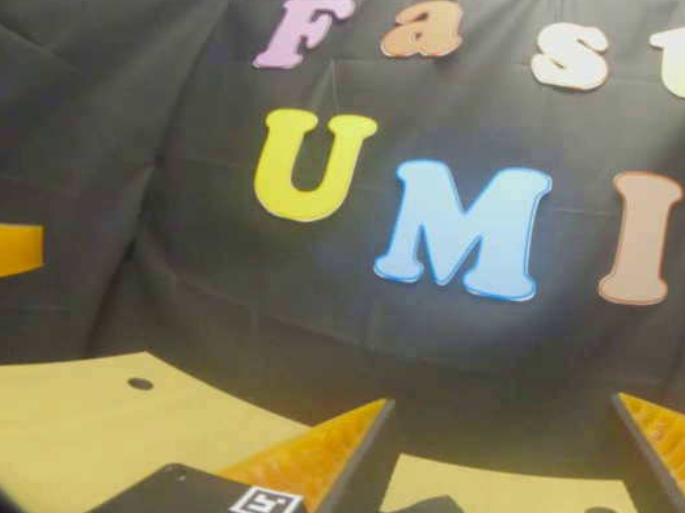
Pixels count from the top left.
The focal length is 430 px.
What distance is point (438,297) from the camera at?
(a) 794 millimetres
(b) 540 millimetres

a

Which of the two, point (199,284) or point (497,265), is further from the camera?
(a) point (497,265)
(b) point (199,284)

b

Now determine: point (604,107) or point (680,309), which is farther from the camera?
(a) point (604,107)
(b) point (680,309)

a

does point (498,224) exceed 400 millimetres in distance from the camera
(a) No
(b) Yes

b

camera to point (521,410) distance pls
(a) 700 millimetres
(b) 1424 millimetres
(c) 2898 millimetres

a

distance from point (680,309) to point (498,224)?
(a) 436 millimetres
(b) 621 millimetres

a

